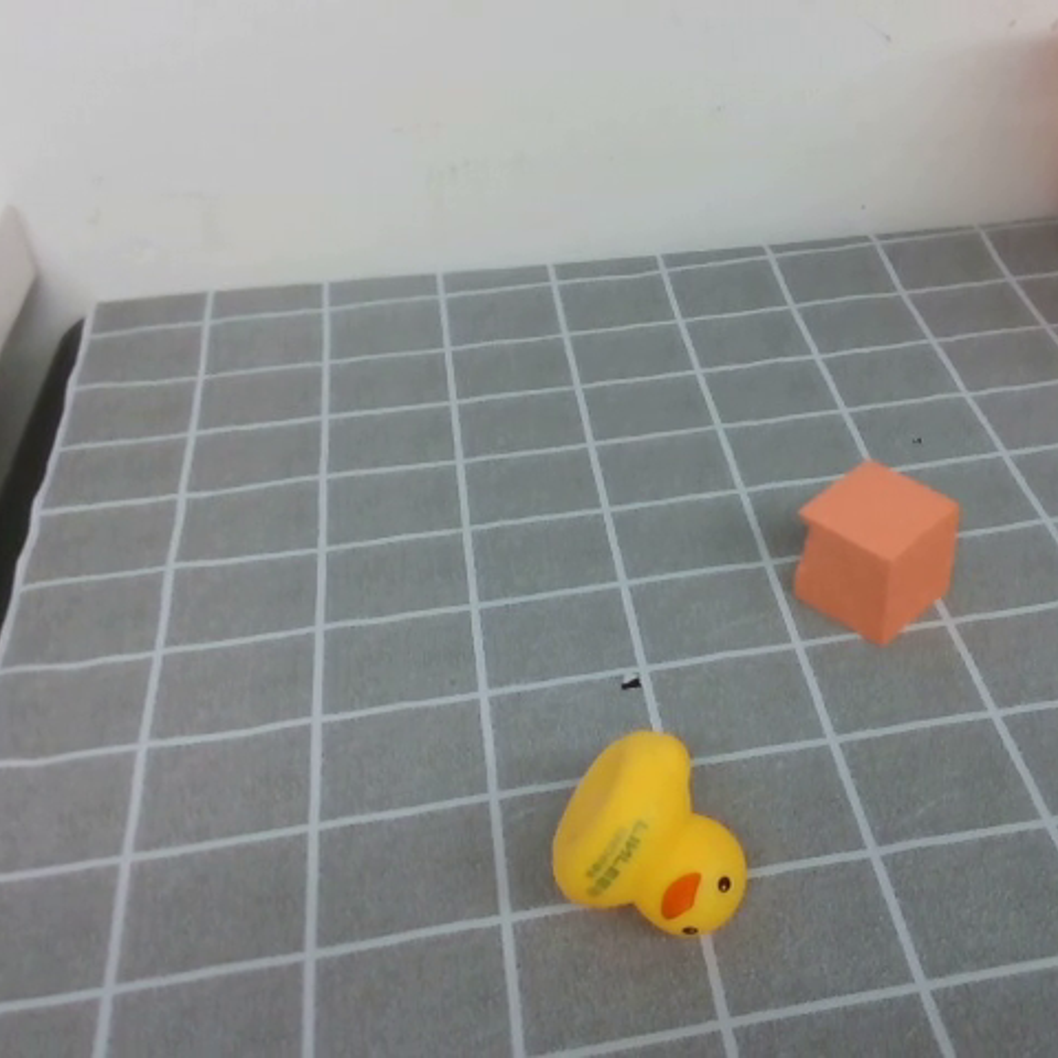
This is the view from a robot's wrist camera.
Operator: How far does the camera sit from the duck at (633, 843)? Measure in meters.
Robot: 0.320 meters.
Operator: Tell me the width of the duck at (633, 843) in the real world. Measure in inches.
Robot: 1.8 inches.
